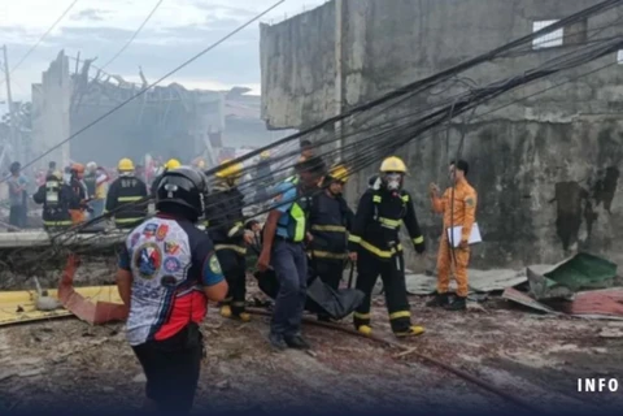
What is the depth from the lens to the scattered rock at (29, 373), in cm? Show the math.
Edge pixels: (18, 374), (43, 369)
Real size across the line of sight: about 20.1 cm
Apparent size = sqrt((43 - 18)^2 + (374 - 369)^2) = 25 px
Focal length: about 740 px
Distance from the camera = focal length * real size / apparent size = 740 * 20.1 / 25 = 595.0 cm
